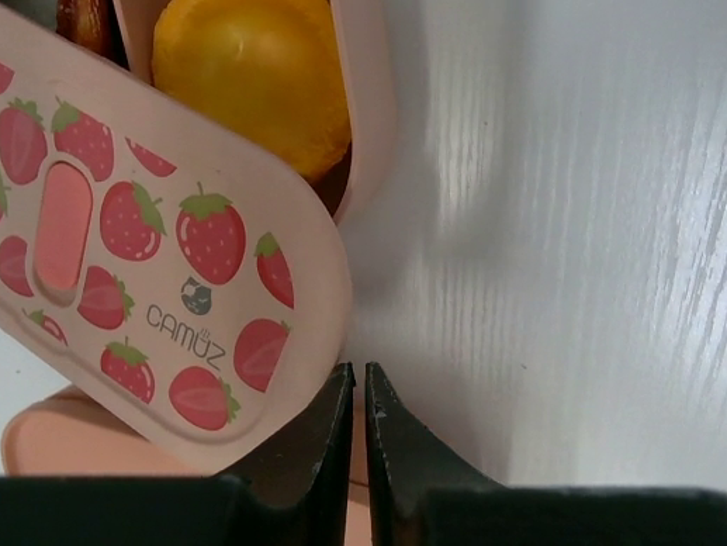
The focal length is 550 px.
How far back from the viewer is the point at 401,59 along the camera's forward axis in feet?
0.55

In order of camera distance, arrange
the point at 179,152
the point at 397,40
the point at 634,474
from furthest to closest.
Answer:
the point at 634,474
the point at 397,40
the point at 179,152

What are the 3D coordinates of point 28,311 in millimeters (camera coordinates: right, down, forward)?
(-111, 13, 181)

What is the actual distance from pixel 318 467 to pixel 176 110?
0.330 feet

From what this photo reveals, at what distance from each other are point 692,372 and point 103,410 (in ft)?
0.66

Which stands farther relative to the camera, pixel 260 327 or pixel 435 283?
pixel 435 283

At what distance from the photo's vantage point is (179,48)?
154 mm

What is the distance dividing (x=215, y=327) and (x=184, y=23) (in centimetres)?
8.3

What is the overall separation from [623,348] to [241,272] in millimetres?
121

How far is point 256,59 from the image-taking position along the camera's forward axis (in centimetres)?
15.0

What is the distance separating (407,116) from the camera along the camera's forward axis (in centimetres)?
17.3

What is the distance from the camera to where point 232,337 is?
0.15m

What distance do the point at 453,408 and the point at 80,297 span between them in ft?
0.43

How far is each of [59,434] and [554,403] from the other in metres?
0.18

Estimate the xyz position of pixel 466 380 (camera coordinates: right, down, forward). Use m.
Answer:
(0.037, 0.039, 0.197)

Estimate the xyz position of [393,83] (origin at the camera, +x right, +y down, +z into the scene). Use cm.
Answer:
(0.9, -5.7, 16.9)

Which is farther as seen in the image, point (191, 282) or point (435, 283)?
point (435, 283)

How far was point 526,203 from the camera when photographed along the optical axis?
0.17 meters

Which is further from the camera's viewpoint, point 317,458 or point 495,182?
point 495,182

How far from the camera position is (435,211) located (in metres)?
0.18

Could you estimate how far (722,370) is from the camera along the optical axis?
0.17 metres

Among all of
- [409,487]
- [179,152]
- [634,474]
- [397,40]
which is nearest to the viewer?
[409,487]

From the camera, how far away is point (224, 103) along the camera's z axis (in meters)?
0.15
